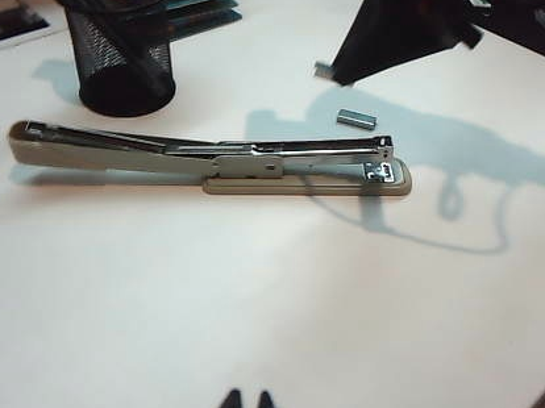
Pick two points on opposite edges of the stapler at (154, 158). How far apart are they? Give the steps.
Physical size: about 29.1 cm
Edge pixels: (14, 153), (407, 169)
Size in the image = sqrt((407 - 14)^2 + (169 - 153)^2) = 393 px
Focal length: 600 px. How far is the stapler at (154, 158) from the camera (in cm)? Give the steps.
Distance = focal length * physical size / size in the image = 600 * 29.1 / 393 = 44.4 cm
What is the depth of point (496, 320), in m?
0.378
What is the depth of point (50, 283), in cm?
38.0
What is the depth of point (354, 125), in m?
0.525
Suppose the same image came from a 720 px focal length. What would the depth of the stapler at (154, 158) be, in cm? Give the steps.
Distance = focal length * physical size / size in the image = 720 * 29.1 / 393 = 53.3 cm
